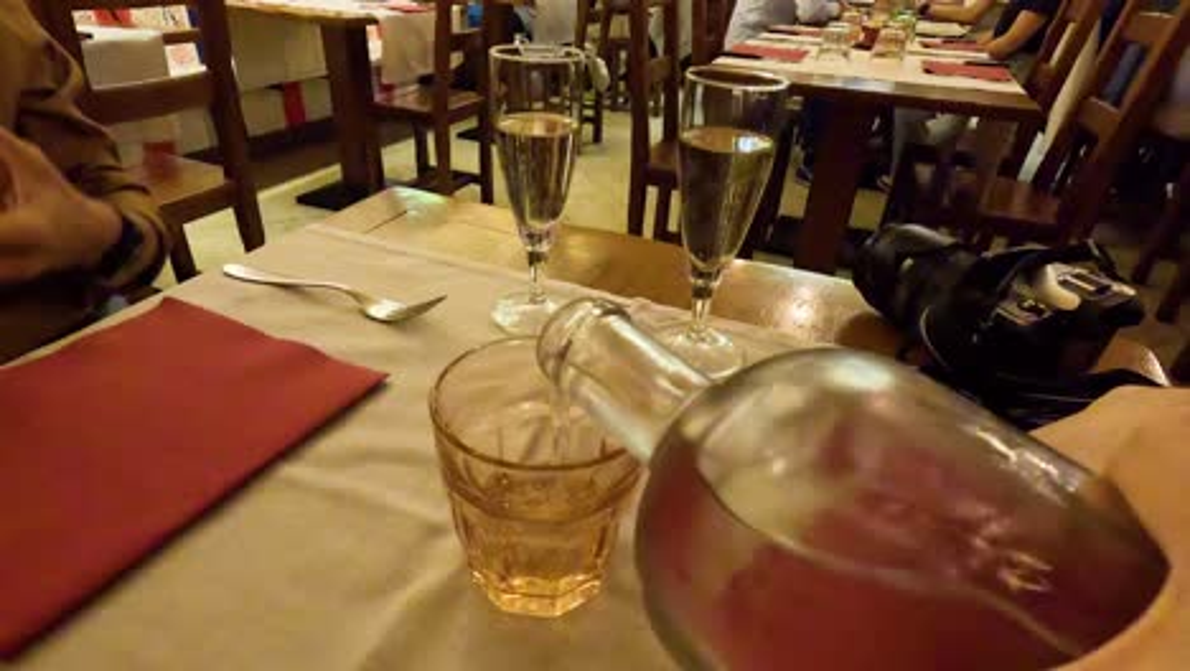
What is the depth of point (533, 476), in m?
0.310
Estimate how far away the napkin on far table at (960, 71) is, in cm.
189.6
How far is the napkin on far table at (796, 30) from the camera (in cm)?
259.7
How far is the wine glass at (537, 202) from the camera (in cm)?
50.7
